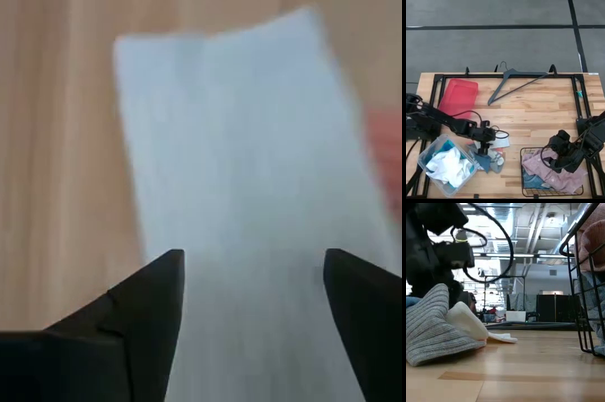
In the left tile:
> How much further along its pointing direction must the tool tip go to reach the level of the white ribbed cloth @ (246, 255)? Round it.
approximately 0.02 meters
